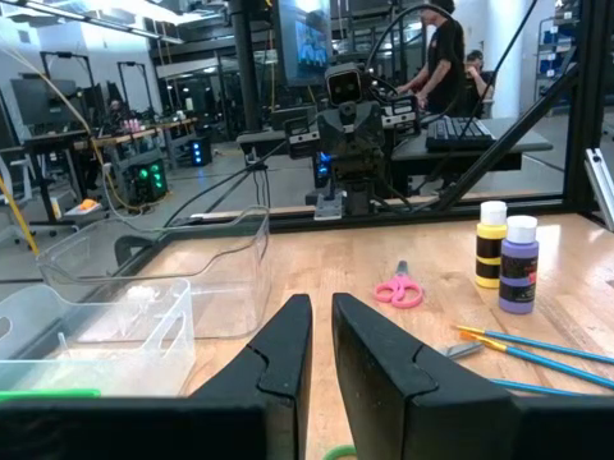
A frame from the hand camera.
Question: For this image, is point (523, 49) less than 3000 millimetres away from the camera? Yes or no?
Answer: No

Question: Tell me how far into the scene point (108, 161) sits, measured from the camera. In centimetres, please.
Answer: 427.0 centimetres

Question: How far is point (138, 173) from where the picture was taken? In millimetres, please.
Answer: 4323 millimetres

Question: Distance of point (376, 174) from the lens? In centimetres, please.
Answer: 73.6 centimetres

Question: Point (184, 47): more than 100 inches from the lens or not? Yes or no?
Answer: Yes

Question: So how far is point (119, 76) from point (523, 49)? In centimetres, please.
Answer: 466.1 centimetres

